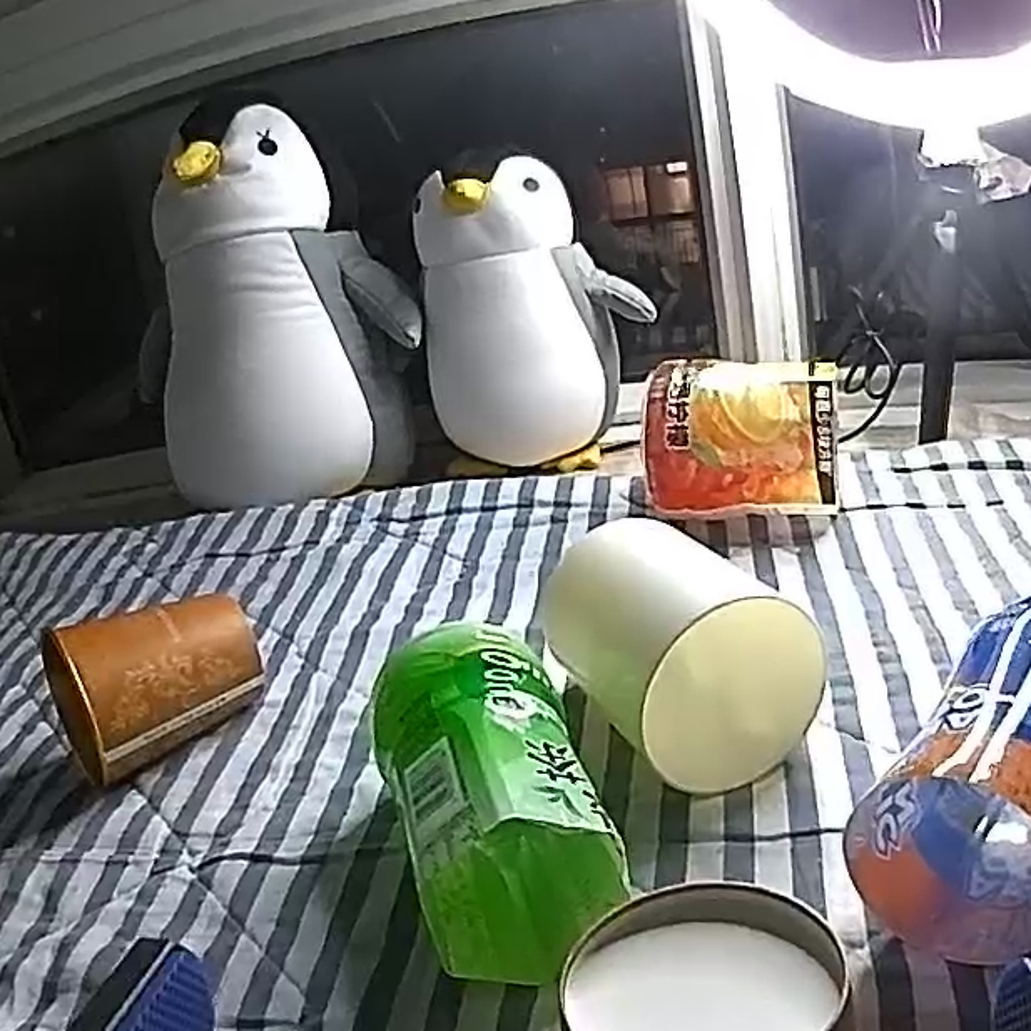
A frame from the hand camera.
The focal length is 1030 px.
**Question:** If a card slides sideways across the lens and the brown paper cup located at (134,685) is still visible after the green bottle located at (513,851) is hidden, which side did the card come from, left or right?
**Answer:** right

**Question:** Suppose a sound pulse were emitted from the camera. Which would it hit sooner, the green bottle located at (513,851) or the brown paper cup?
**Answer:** the green bottle

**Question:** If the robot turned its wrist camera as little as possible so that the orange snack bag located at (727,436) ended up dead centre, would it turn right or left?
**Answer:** right

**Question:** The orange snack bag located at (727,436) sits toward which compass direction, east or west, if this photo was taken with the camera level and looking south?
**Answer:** west

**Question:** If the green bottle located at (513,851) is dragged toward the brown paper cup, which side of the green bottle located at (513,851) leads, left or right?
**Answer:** left

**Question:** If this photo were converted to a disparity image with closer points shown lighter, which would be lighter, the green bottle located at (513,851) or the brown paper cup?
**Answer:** the green bottle

